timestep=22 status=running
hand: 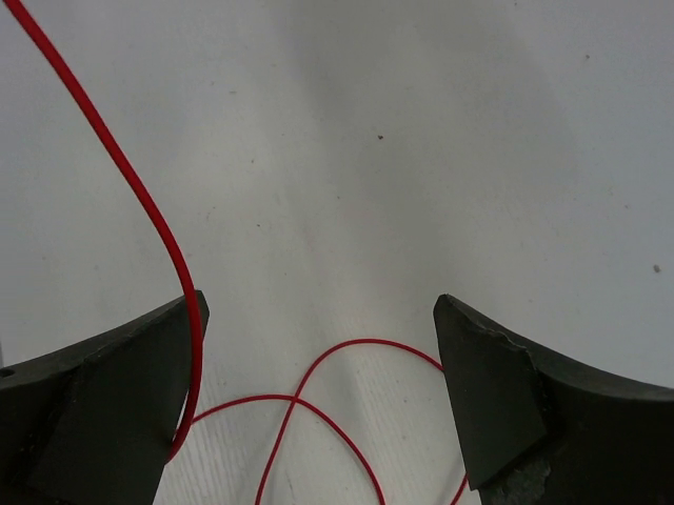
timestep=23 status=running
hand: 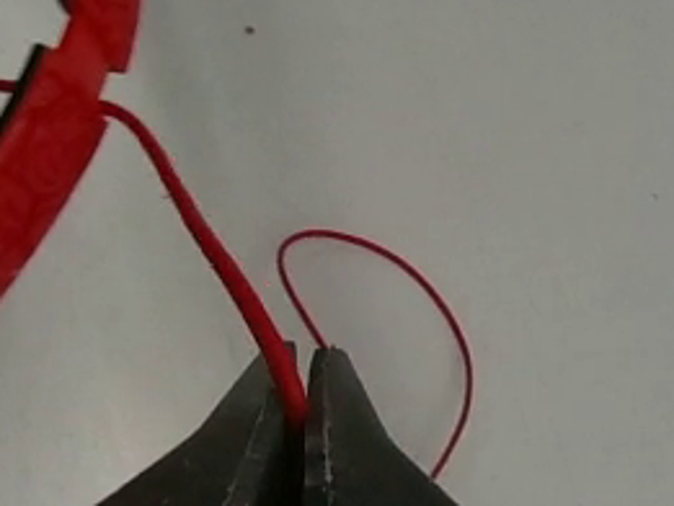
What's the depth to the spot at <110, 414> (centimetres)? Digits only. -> 39.3
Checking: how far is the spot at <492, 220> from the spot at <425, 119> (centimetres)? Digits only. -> 5.6
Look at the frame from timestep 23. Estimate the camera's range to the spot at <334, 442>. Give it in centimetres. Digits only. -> 10.5
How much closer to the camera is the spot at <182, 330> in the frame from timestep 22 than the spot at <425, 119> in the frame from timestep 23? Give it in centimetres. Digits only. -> 34.2
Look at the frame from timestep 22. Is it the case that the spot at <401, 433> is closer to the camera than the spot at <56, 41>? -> yes
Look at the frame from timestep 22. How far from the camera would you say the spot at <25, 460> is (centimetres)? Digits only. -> 6.5
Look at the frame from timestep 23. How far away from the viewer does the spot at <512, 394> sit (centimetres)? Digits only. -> 44.8
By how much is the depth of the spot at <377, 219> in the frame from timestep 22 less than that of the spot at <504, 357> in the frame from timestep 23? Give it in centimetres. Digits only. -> 12.9
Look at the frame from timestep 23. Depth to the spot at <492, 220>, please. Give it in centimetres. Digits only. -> 46.9
